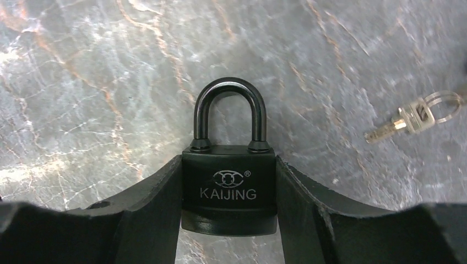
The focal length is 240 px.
To keep a tool well away from the black padlock, on which side of the key at (414,119) should it wait, left or right in the image? Right
Pick the item nearer the photo's right edge: the black padlock or the key at (414,119)? The key
Suppose the image is mirrored top-to-bottom; is the black shackle then positioned lower in it than the black padlock? Yes
